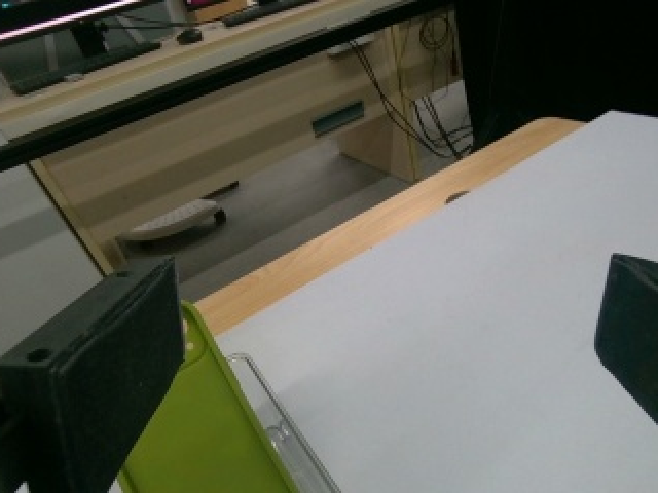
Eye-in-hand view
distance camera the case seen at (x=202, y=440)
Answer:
Close to 9.9 inches.
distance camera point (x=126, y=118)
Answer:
Close to 37.6 inches.
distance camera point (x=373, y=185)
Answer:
Close to 77.5 inches.
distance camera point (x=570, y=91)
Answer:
Close to 50.4 inches.
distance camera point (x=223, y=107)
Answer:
Close to 54.1 inches.
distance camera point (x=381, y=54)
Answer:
Close to 61.4 inches.
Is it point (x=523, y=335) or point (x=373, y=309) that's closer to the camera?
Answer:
Point (x=523, y=335), I think.
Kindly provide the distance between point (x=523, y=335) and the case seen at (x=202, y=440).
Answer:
Just about 9.1 inches.
